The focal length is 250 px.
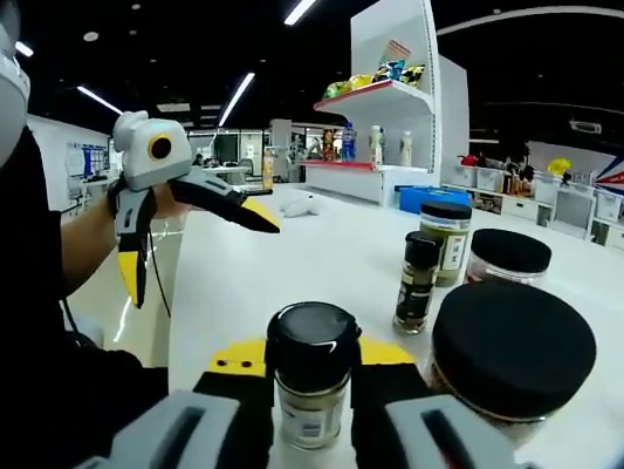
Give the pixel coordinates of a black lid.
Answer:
(509,360)

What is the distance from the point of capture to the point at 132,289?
158 mm

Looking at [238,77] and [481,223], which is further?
[238,77]

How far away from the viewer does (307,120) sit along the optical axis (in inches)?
236.22

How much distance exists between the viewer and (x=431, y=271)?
0.739ft

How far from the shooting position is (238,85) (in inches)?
170.57

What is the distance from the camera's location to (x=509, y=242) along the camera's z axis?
172mm

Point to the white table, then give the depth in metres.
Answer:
[314, 266], 0.428 metres

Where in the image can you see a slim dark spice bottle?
(417, 281)

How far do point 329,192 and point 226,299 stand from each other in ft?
3.539

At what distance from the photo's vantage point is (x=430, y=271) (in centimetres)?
22.5

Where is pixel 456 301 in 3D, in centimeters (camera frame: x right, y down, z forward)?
(6.5, 3.1, 9.6)

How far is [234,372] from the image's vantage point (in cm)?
7.4

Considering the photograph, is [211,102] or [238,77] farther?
[211,102]

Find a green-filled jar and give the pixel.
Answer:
(446,240)

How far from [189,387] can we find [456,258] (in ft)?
1.223

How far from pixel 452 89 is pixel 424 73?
2.360m

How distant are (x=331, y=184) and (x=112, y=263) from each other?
8.361ft

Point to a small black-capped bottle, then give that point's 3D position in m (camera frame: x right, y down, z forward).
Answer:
(312, 383), at (0.000, 0.064, 0.092)

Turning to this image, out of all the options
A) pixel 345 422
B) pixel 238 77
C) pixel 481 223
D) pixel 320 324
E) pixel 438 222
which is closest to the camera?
pixel 320 324

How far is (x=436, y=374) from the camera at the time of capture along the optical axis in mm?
83

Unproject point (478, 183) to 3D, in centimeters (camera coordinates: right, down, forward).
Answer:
(176.4, -51.5, 215.5)
